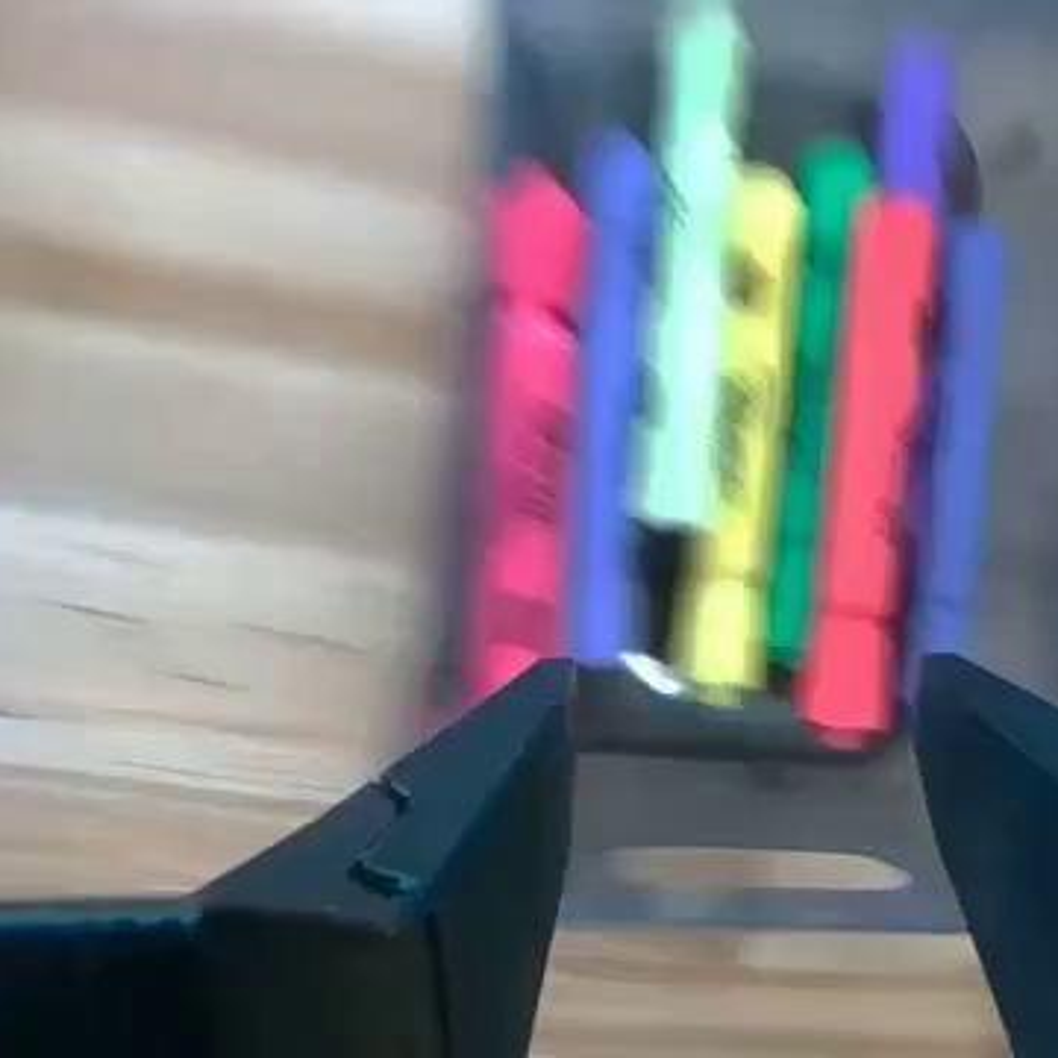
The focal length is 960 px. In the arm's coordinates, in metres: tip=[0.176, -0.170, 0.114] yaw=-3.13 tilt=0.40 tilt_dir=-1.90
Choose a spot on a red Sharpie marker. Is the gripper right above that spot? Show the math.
Red Sharpie marker: at (847, 680)
Where the gripper would land: (649, 618)
Offset right in the image ~ 0.042 m
Offset up in the image ~ -0.012 m
Image right, in the arm's axes = (cos(yaw), sin(yaw)) = (cos(-3.13), sin(-3.13)) = (-1.000, -0.012)
Image up, in the arm's axes = (-sin(yaw), cos(yaw)) = (0.012, -1.000)
Move = offset right * image right + offset up * image up = 0.042 * (-1.000, -0.012) + (-0.012) * (0.012, -1.000) = (-0.042, 0.011) m
Goal = tip + move = (0.176, -0.170) + (-0.042, 0.011) = (0.134, -0.159) m
Length of the move = sqrt((-0.042)**2 + 0.011**2) = 0.043 m
Lined up (within 0.02 m)? 0.043 >= 0.02, so no
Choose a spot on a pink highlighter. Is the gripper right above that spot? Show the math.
Pink highlighter: at (515, 633)
Where the gripper would land: (649, 618)
Offset right in the image ~ -0.029 m
Offset up in the image ~ -0.003 m
Image right, in the arm's axes = (cos(yaw), sin(yaw)) = (cos(-3.13), sin(-3.13)) = (-1.000, -0.012)
Image up, in the arm's axes = (-sin(yaw), cos(yaw)) = (0.012, -1.000)
Move = offset right * image right + offset up * image up = -0.029 * (-1.000, -0.012) + (-0.003) * (0.012, -1.000) = (0.029, 0.003) m
Goal = tip + move = (0.176, -0.170) + (0.029, 0.003) = (0.205, -0.167) m
Length of the move = sqrt(0.029**2 + 0.003**2) = 0.029 m
Lined up (within 0.02 m)? 0.029 >= 0.02, so no
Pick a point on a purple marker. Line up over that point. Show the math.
Purple marker: at (621, 166)
Where the gripper would land: (649, 618)
Offset right in the image ~ -0.007 m
Offset up in the image ~ 0.102 m
Image right, in the arm's axes = (cos(yaw), sin(yaw)) = (cos(-3.13), sin(-3.13)) = (-1.000, -0.012)
Image up, in the arm's axes = (-sin(yaw), cos(yaw)) = (0.012, -1.000)
Move = offset right * image right + offset up * image up = -0.007 * (-1.000, -0.012) + 0.102 * (0.012, -1.000) = (0.008, -0.102) m
Goal = tip + move = (0.176, -0.170) + (0.008, -0.102) = (0.184, -0.272) m
Length of the move = sqrt(0.008**2 + (-0.102)**2) = 0.102 m
Lined up before moving (within 0.02 m)? 0.102 >= 0.02, so no
